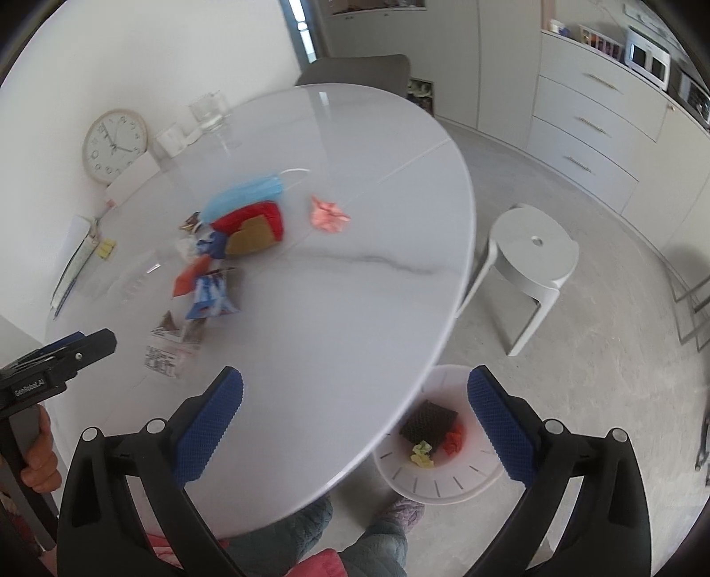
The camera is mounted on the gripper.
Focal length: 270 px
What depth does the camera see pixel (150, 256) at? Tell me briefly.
Its depth is about 325 mm.
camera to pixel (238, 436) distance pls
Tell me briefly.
Looks like 235 mm.
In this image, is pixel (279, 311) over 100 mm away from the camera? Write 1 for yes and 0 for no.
1
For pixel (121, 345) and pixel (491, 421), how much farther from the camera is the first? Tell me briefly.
by 242 mm
